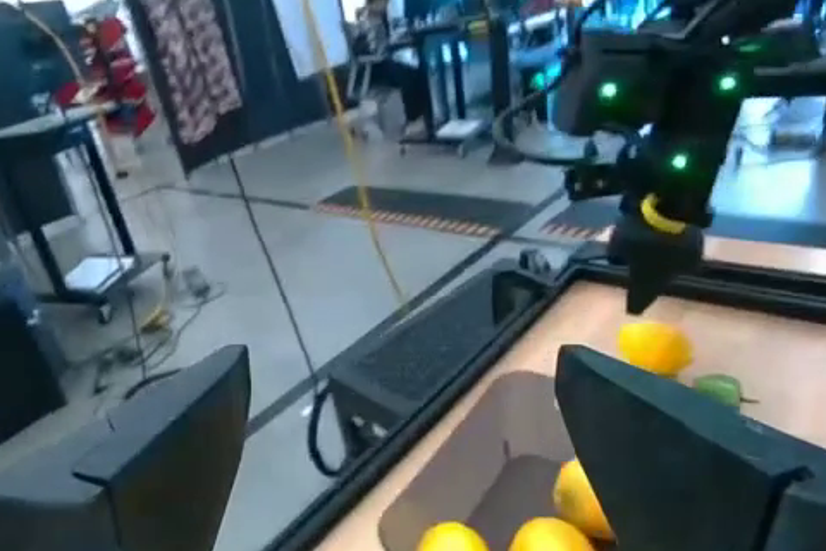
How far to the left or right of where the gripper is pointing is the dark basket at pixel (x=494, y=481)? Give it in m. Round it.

right: 0.10m

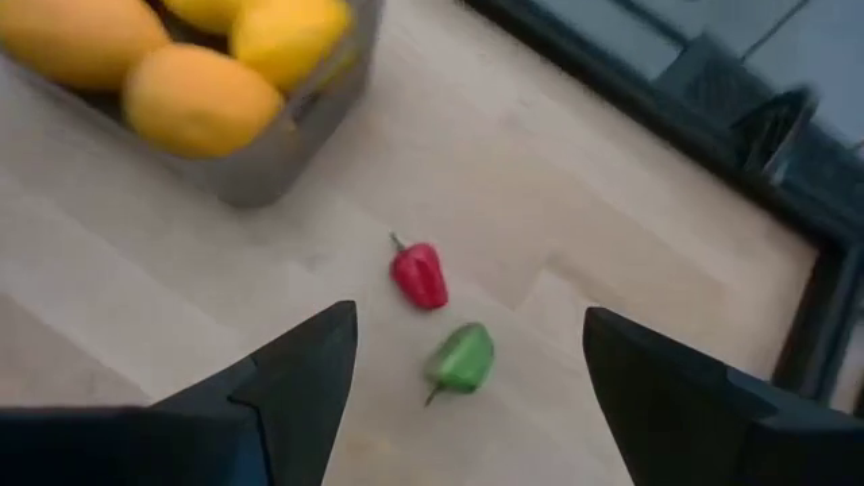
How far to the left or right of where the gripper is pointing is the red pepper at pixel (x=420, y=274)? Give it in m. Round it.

left: 0.02m

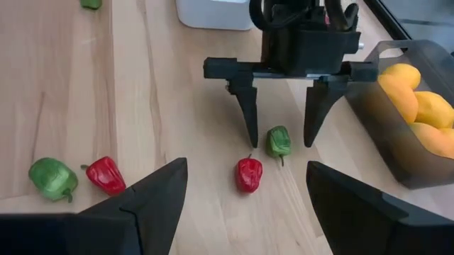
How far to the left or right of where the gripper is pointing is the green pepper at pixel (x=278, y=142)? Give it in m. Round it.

right: 0.05m

